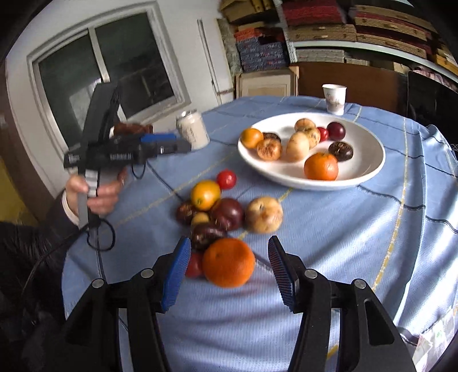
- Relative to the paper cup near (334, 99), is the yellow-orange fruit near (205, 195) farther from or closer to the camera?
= closer
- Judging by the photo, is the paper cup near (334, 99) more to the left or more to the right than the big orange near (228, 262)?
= right
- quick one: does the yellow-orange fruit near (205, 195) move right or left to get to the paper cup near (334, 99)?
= right
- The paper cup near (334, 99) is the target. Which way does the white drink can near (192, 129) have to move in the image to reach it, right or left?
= right
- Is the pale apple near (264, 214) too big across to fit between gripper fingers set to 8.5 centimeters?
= No
